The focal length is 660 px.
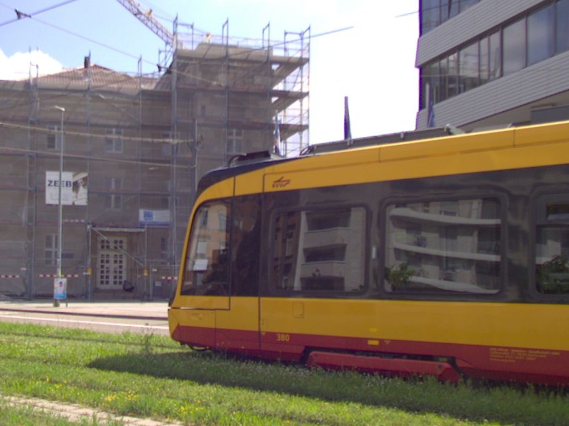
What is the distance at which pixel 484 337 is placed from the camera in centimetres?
864

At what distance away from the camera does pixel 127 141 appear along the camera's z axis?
40.4 meters

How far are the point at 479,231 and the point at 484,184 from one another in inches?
98.5

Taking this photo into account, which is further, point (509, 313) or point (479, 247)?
point (479, 247)

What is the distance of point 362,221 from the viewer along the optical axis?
1209 centimetres

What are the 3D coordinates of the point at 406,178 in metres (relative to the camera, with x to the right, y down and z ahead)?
(1.55, -0.43, 9.25)

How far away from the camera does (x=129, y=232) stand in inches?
1393

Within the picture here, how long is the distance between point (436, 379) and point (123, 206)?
111ft

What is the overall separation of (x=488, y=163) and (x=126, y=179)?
3349 centimetres

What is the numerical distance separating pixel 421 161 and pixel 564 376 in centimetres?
303

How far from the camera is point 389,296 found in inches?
363

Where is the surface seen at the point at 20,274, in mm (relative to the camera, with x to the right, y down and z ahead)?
(-15021, 3341, 35741)

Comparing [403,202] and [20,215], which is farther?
[20,215]

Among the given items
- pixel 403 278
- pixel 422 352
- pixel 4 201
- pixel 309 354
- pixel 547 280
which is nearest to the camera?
pixel 547 280

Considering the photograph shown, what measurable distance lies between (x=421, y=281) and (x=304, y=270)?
5.34ft

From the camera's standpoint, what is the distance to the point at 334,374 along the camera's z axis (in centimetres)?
945

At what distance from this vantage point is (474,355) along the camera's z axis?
8.65 meters

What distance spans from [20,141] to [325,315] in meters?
33.2

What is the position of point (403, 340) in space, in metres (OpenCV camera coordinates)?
(1.51, 1.64, 9.07)

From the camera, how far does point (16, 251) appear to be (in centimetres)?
3728

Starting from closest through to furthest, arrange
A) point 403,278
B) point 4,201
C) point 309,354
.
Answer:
point 309,354, point 403,278, point 4,201

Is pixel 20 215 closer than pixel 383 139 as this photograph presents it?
No

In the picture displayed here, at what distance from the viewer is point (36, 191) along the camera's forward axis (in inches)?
1441
